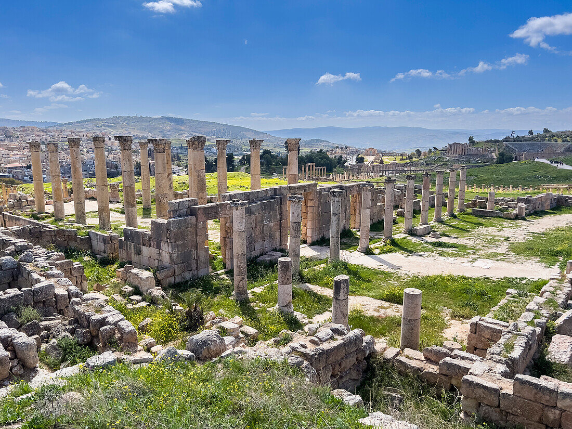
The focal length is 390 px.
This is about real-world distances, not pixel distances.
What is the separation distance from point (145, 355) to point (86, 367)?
1395 mm

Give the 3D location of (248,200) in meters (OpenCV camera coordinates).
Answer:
(-1.90, -0.71, 19.47)

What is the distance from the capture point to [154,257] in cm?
1686

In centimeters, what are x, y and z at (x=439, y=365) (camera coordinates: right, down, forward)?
(352, 347, 888)

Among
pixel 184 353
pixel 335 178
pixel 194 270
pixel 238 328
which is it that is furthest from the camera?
pixel 335 178

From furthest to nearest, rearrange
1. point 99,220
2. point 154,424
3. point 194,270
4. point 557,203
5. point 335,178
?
point 335,178, point 557,203, point 99,220, point 194,270, point 154,424

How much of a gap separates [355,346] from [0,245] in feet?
49.1

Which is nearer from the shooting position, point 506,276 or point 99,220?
point 506,276

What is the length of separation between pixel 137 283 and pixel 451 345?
36.2 feet

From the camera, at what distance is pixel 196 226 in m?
16.8

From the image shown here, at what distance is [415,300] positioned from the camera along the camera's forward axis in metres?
10.9

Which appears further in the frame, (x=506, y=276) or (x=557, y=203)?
(x=557, y=203)

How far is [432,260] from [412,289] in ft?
32.2

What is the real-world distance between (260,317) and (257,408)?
730 centimetres

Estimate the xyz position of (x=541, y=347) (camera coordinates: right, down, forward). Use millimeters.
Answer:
(6580, 3421, 9953)

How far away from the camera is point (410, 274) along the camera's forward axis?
17922 mm

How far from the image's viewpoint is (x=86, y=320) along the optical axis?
9.81 meters

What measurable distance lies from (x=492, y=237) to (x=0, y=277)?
2607cm

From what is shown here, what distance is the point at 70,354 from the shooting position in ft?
28.5

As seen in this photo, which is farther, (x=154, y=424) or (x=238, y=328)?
(x=238, y=328)

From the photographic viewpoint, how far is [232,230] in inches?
708

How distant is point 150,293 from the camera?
14.0 m

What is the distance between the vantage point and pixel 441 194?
30.8 m
